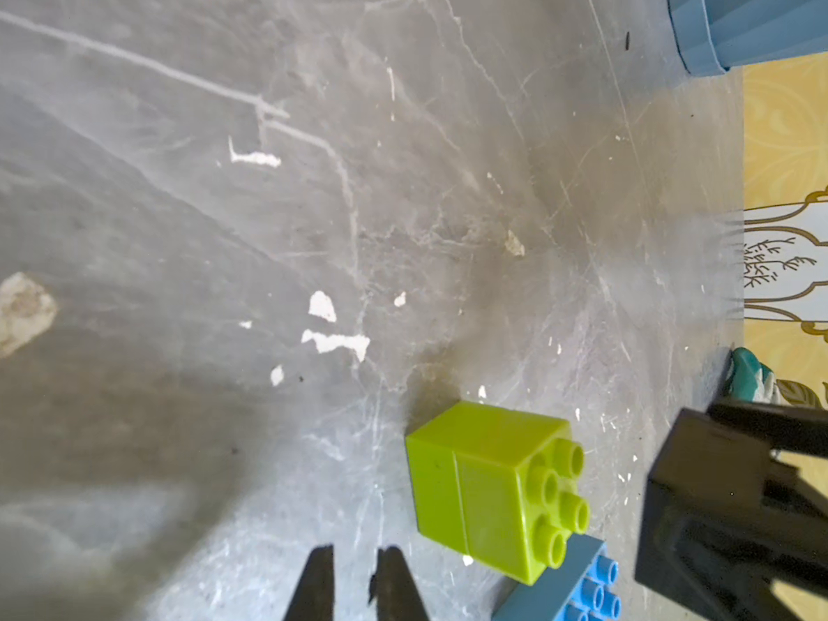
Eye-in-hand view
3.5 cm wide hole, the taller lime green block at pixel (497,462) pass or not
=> No
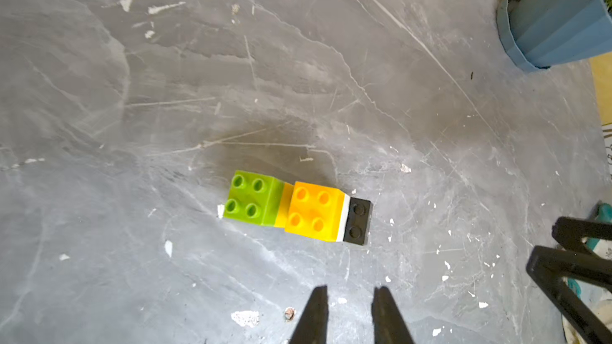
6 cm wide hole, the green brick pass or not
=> Yes
